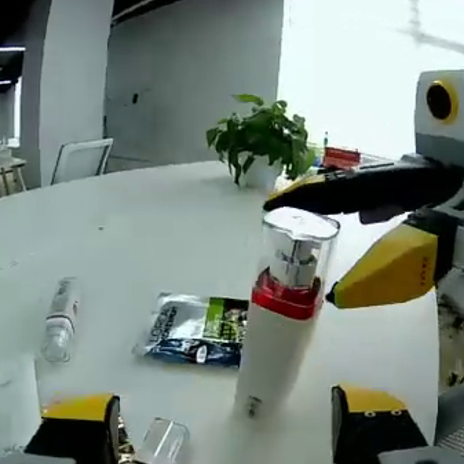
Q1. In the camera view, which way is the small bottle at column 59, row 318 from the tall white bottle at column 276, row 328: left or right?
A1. left

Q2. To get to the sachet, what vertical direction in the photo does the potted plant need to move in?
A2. down

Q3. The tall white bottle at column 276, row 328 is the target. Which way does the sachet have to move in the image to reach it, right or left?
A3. right

